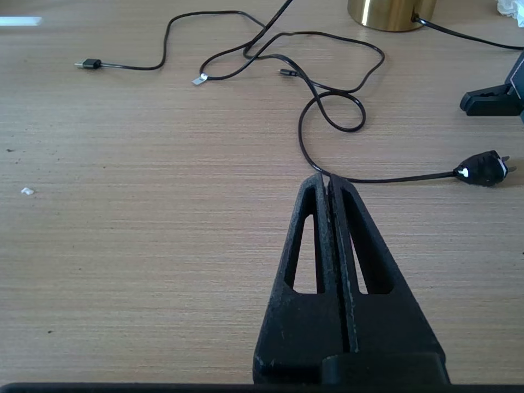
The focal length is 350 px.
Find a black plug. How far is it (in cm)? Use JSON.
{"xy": [483, 171], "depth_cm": 33.4}
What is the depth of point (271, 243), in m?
0.306
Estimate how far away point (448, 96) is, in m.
0.412
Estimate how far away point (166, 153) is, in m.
0.362
